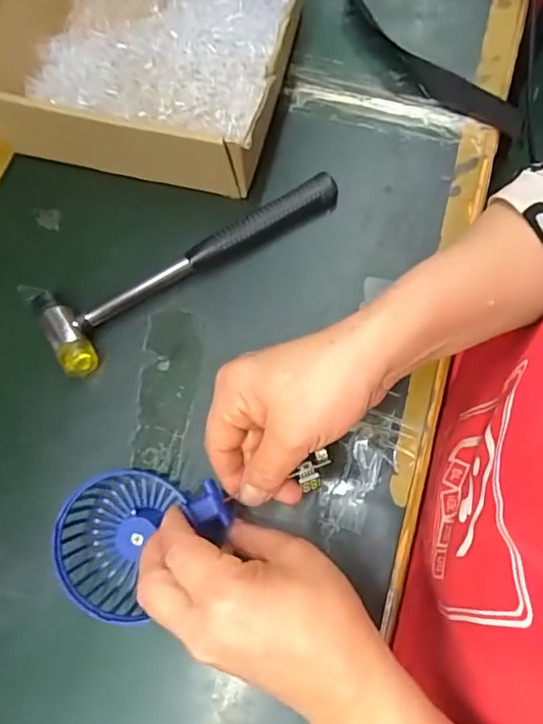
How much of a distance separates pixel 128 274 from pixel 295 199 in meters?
0.137

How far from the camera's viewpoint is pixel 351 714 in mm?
247

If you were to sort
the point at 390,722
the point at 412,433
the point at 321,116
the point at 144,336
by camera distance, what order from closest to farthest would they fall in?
the point at 390,722 < the point at 412,433 < the point at 144,336 < the point at 321,116

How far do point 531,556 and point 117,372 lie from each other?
0.290 meters

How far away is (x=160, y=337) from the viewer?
1.302 feet

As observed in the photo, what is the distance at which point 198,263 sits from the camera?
0.398 metres

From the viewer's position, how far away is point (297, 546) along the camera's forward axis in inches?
11.43

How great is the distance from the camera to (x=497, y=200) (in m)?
0.316

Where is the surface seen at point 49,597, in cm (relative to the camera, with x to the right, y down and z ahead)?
(-13.8, 14.9, 35.1)

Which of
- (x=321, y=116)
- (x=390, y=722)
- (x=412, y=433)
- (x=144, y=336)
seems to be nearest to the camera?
(x=390, y=722)

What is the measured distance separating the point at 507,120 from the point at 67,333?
38.1 centimetres

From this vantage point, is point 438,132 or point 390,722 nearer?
point 390,722

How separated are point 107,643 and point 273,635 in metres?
0.142

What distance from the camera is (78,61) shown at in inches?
17.42

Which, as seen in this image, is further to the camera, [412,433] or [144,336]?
[144,336]

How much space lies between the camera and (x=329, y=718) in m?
0.252

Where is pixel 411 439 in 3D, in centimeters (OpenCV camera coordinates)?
(9.8, 5.4, 35.8)

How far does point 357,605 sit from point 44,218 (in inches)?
14.22

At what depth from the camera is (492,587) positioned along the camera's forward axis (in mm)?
261

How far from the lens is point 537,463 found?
0.782 ft

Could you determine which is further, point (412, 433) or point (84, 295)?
point (84, 295)

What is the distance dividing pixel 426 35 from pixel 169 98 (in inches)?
9.06

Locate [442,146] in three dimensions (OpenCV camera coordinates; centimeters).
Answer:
(13.9, -17.4, 42.0)
